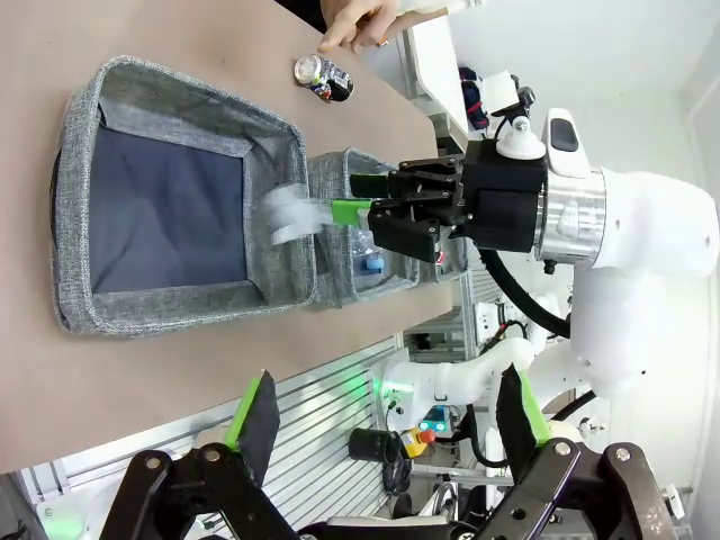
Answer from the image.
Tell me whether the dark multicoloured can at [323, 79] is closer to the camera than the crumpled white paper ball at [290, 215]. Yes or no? No.
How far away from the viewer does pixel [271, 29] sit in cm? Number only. 55.5
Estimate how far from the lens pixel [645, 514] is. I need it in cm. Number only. 6.5
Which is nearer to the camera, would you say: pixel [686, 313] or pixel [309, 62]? pixel [309, 62]
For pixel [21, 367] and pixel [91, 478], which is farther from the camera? pixel [91, 478]
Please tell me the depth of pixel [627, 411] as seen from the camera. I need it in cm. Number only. 307.5
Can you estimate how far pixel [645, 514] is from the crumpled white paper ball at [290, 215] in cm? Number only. 37.2
